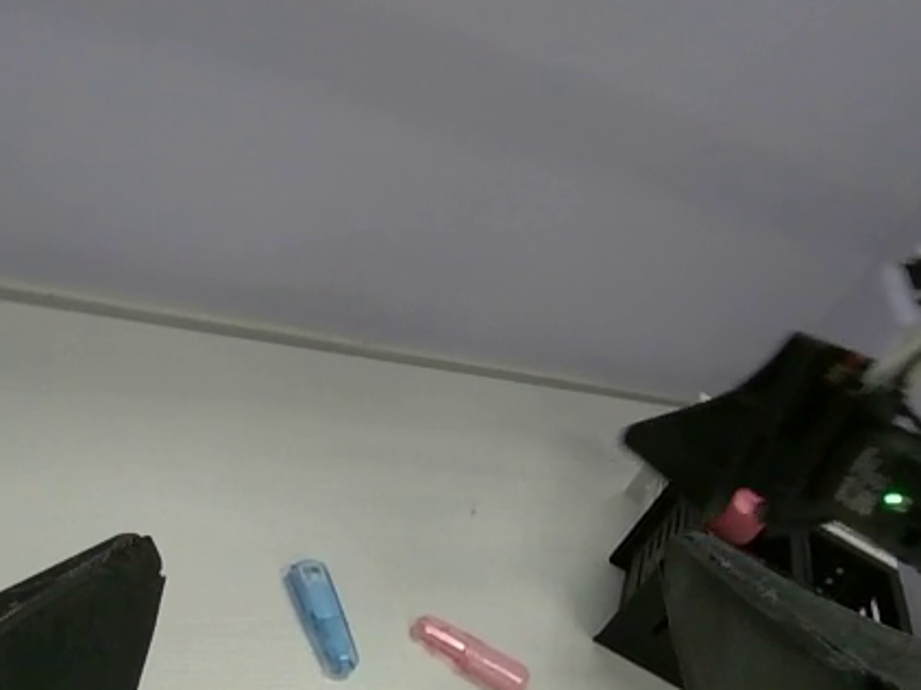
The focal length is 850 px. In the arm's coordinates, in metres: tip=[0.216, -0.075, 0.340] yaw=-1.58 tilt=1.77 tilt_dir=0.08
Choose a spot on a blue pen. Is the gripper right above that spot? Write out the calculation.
Blue pen: pixel (308, 575)
Spot straight below the gripper: below the picture
Offset right in the picture ≈ 0.046 m
Offset up in the picture ≈ 0.290 m
Picture right, in the arm's axes = (cos(yaw), sin(yaw)) = (cos(-1.58), sin(-1.58)) = (-0.009, -1.000)
Picture up, in the arm's axes = (-sin(yaw), cos(yaw)) = (1.000, -0.009)
Move = offset right × picture right + offset up × picture up = 0.046 × (-0.009, -1.000) + 0.290 × (1.000, -0.009) = (0.290, -0.049) m
New position = tip + move = (0.216, -0.075) + (0.290, -0.049) = (0.506, -0.124) m
Length of the move = √(0.290² + (-0.049)²) = 0.294 m
Lined up (within 0.02 m)? 0.294 ≥ 0.02, so no
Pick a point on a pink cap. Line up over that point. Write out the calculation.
Pink cap: pixel (501, 673)
Spot straight below the gripper: below the picture
Offset right in the picture ≈ 0.189 m
Offset up in the picture ≈ 0.254 m
Picture right, in the arm's axes = (cos(yaw), sin(yaw)) = (cos(-1.58), sin(-1.58)) = (-0.009, -1.000)
Picture up, in the arm's axes = (-sin(yaw), cos(yaw)) = (1.000, -0.009)
Move = offset right × picture right + offset up × picture up = 0.189 × (-0.009, -1.000) + 0.254 × (1.000, -0.009) = (0.252, -0.191) m
New position = tip + move = (0.216, -0.075) + (0.252, -0.191) = (0.468, -0.266) m
Length of the move = √(0.252² + (-0.191)²) = 0.316 m
Lined up before the move (within 0.02 m)? 0.316 ≥ 0.02, so no
